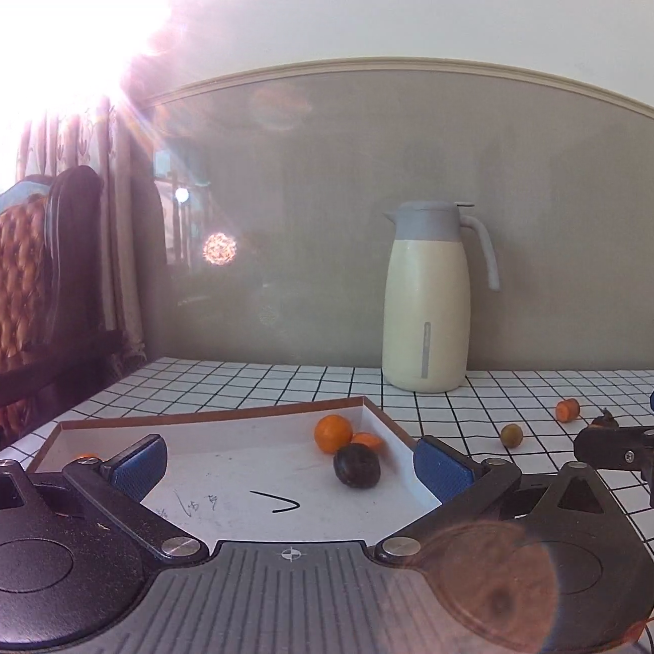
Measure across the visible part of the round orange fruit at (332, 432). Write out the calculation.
True size ≈ 3.9 cm
Endpoints: (316, 444), (349, 421)
Size in pixels = √((349 − 316)² + (444 − 421)²) = 40 px
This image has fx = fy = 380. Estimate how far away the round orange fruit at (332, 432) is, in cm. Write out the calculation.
Depth = focal length × true size / size in pixels = 380 × 3.9 / 40 = 37.0 cm
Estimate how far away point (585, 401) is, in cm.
43.3
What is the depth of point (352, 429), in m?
0.368
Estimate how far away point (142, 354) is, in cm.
75.0
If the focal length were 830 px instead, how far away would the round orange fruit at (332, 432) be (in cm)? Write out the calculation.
Depth = focal length × true size / size in pixels = 830 × 3.9 / 40 = 80.9 cm
